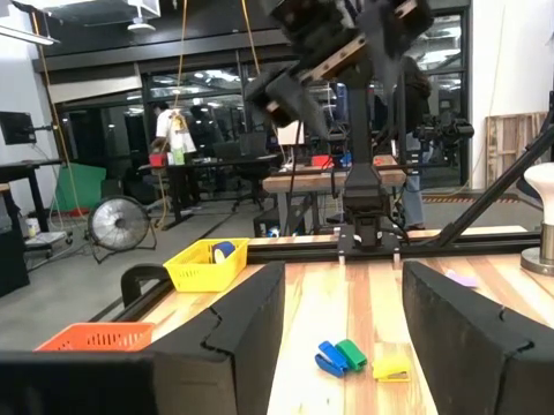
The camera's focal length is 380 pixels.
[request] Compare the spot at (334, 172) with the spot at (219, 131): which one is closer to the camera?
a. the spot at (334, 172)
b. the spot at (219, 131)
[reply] a
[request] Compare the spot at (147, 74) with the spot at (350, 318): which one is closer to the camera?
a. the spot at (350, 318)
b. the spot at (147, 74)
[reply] a
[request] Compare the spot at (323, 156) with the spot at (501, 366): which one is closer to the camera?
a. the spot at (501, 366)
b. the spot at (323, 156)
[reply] a
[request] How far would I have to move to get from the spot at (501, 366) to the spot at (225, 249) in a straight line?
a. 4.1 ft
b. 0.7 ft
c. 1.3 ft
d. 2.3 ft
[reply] d
